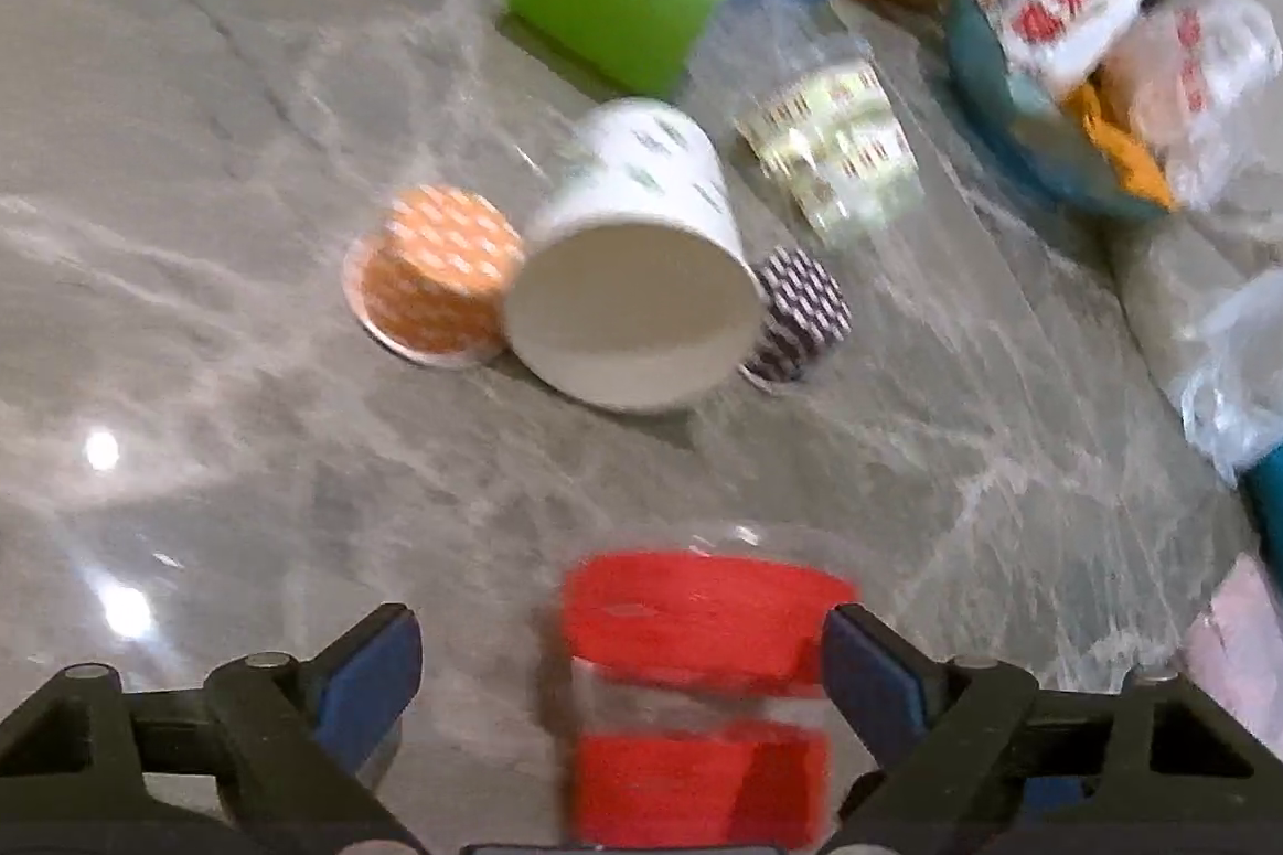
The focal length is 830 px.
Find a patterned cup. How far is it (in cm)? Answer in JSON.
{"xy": [656, 182], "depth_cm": 20.9}
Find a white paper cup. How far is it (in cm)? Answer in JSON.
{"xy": [637, 267], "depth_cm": 20.7}
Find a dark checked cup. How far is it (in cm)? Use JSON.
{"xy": [799, 317], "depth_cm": 26.9}
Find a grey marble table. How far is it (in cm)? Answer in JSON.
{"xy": [68, 146], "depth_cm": 19.3}
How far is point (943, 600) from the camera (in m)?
0.29
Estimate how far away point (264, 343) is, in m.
0.20
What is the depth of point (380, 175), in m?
0.25
